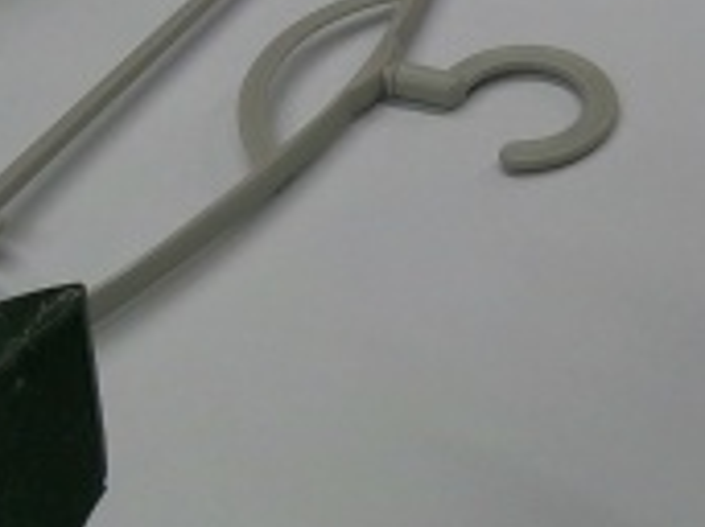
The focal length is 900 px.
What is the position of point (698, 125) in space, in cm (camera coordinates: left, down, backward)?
(-11.3, -4.5, -28.3)

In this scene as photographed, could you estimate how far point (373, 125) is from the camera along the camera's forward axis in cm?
31.5

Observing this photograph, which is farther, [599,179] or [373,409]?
[599,179]

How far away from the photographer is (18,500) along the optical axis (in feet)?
0.258

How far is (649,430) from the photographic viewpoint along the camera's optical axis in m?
0.211

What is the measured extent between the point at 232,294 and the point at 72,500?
0.607ft

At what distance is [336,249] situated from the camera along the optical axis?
0.276 m

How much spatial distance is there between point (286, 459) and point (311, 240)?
0.255ft

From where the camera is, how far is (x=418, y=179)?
0.291 meters

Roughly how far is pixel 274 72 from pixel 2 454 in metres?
0.279

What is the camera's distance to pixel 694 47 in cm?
31.2

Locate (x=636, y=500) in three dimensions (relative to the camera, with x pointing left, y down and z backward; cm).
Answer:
(-6.5, 5.4, -19.9)

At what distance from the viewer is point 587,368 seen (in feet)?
0.746

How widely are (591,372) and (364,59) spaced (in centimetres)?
17.0

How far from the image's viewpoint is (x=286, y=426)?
0.234 m

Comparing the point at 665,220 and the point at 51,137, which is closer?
the point at 665,220

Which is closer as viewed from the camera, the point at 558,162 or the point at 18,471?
the point at 18,471

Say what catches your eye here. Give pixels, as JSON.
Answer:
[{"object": "table hanger", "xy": [336, 121]}]
